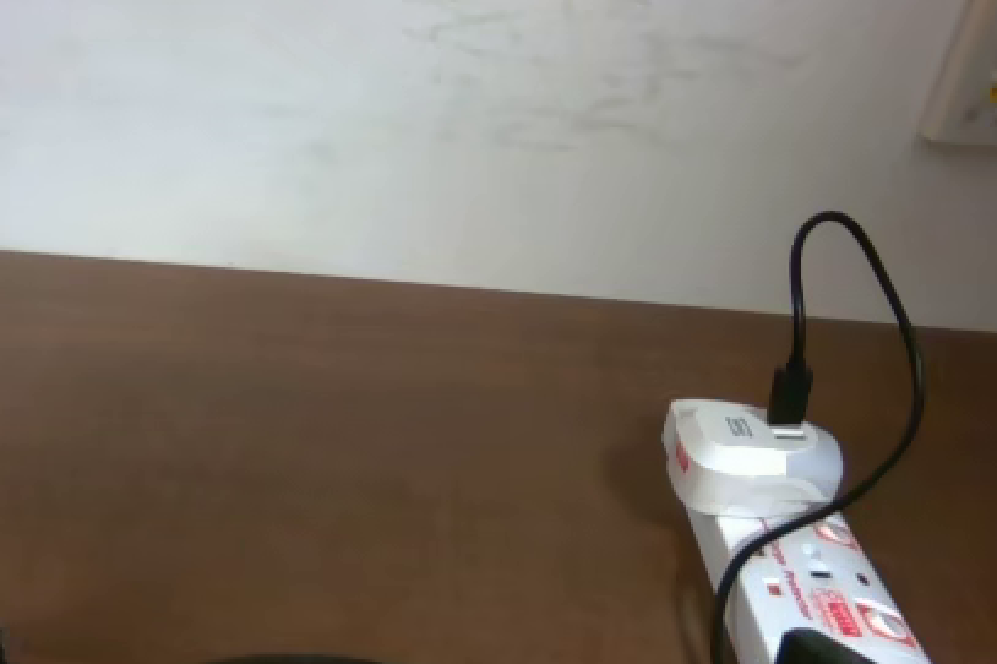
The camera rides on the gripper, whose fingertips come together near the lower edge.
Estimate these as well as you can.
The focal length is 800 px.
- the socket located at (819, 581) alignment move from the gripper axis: Right: 7 in / down: 6 in
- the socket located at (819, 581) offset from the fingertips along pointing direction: 7 in
